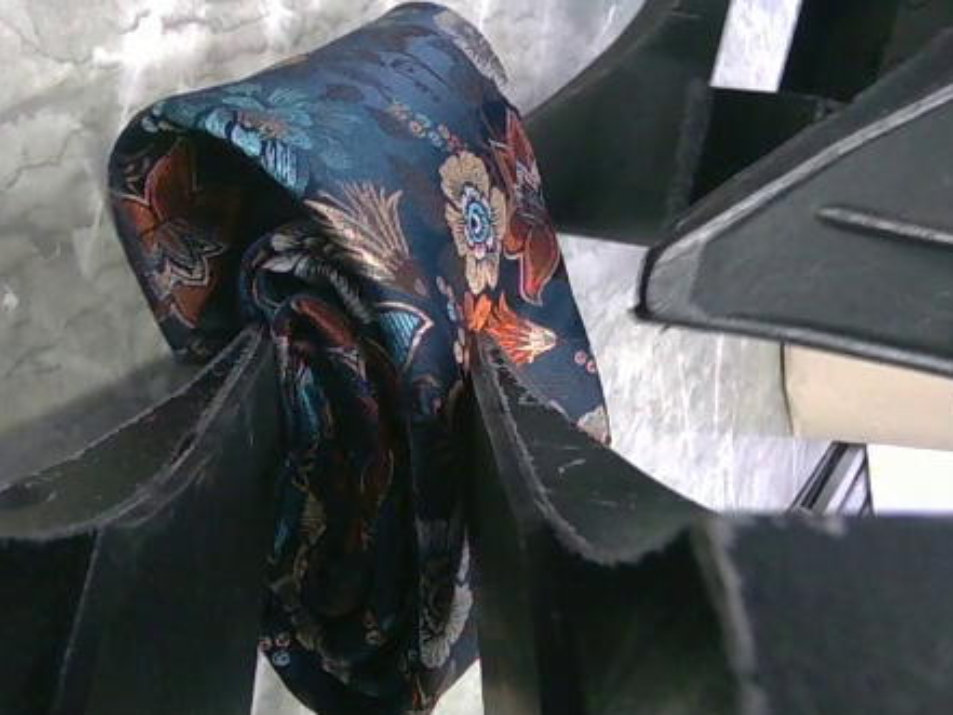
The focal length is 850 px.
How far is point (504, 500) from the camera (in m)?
0.086
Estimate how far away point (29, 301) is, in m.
0.133
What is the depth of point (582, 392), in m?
0.166
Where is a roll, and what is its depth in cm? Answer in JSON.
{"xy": [370, 264], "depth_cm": 11.5}
